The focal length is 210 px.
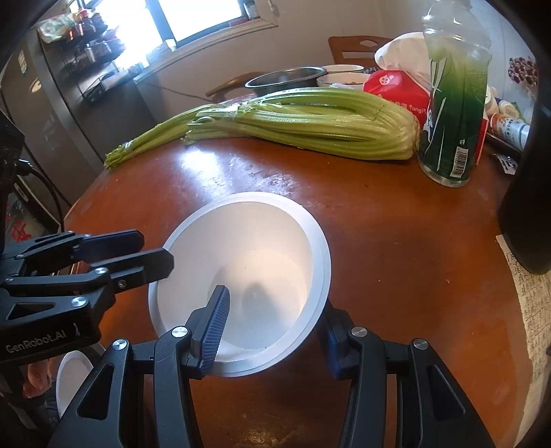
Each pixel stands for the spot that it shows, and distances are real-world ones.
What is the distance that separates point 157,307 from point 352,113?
0.815 ft

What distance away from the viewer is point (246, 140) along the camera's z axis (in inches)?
12.28

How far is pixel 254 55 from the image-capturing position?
865 mm

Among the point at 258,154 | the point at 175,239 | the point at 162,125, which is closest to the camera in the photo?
the point at 175,239

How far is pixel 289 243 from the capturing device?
135 millimetres

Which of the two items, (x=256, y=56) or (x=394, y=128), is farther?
(x=256, y=56)

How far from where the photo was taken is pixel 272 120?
238 millimetres

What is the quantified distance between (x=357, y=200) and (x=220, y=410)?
206 millimetres

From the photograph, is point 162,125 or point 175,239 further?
point 162,125

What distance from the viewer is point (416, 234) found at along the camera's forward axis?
0.483 feet

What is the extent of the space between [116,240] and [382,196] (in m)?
0.231

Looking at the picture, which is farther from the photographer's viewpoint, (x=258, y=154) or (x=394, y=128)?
(x=258, y=154)

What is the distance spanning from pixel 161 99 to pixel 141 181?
3.708 feet

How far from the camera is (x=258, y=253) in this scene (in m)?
0.151

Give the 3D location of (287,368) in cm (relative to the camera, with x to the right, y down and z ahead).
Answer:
(1.0, 8.5, 11.8)

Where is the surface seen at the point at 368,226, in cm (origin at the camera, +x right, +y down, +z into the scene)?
(8.1, -0.7, 16.4)

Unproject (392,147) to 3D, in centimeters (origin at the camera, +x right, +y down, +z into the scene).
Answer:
(12.2, -8.9, 17.7)

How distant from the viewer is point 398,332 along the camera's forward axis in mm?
111

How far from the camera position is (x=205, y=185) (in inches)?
10.38

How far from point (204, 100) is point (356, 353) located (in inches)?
55.81

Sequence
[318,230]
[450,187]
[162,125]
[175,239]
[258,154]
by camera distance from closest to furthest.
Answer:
[318,230], [175,239], [450,187], [258,154], [162,125]

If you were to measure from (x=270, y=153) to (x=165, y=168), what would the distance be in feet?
0.675

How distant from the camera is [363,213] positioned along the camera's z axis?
173 mm
